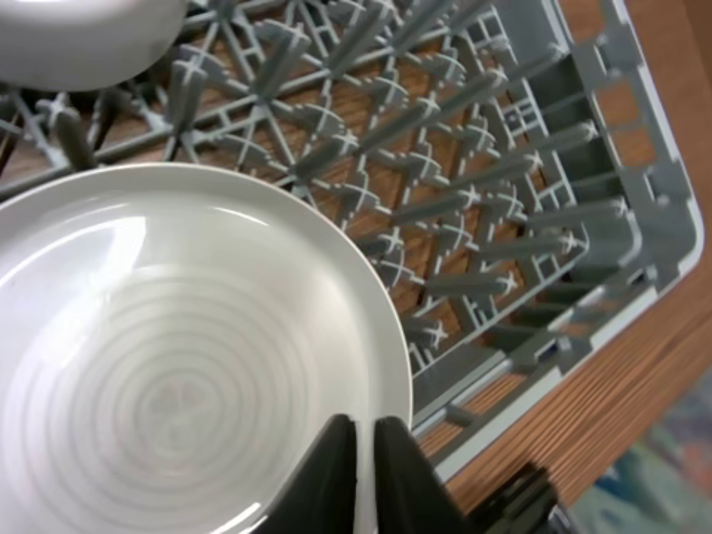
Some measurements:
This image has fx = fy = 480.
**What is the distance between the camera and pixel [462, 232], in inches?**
12.7 inches

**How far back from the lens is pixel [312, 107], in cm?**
29.0 centimetres

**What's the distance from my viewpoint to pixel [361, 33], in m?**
0.259 metres

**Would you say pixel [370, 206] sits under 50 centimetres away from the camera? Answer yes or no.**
yes

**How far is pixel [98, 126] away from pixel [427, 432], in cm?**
24.2 centimetres

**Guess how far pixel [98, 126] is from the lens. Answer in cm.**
25.2 centimetres

